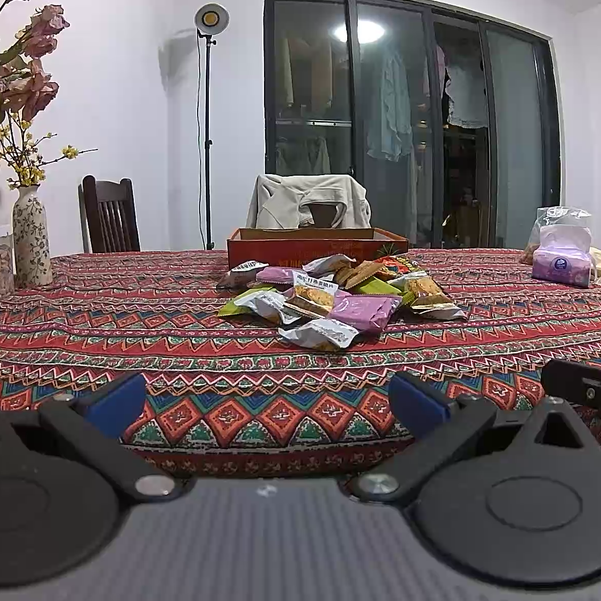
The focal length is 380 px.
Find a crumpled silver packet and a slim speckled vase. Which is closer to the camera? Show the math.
Crumpled silver packet: at (319, 334), depth ≈ 35.0 cm
Slim speckled vase: at (30, 236), depth ≈ 58.2 cm
Compare the depths: 35.0 < 58.2
Closer to the camera: crumpled silver packet
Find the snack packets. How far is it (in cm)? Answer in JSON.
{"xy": [332, 297], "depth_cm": 45.4}
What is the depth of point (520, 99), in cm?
213.1
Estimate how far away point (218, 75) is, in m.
2.016
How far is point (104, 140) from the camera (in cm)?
118.6
